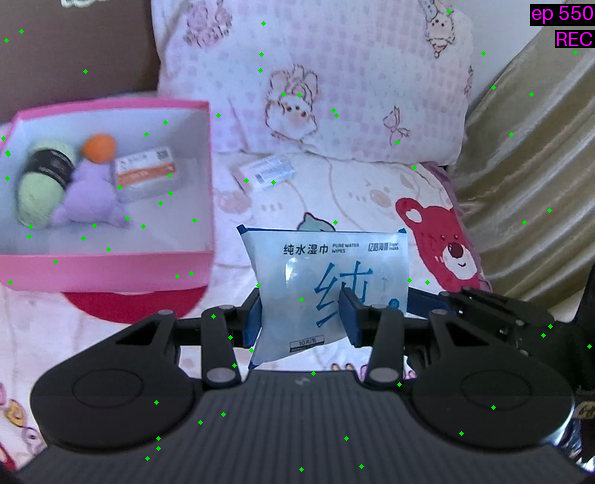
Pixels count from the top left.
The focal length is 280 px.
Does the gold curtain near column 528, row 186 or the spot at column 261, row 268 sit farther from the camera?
gold curtain near column 528, row 186
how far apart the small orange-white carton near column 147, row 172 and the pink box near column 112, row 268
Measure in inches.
6.1
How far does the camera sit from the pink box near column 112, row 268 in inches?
8.2
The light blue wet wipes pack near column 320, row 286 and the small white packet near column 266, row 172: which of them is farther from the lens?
small white packet
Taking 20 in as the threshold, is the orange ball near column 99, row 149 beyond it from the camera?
Nope.
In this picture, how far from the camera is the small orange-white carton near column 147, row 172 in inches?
12.4
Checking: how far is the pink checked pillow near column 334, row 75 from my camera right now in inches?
15.8
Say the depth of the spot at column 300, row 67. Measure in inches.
14.8
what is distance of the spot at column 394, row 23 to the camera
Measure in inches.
14.4
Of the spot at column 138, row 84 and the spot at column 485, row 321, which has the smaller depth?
spot at column 485, row 321
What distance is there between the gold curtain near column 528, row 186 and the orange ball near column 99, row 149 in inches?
39.1
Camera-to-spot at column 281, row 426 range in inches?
1.8
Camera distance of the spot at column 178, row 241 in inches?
12.9
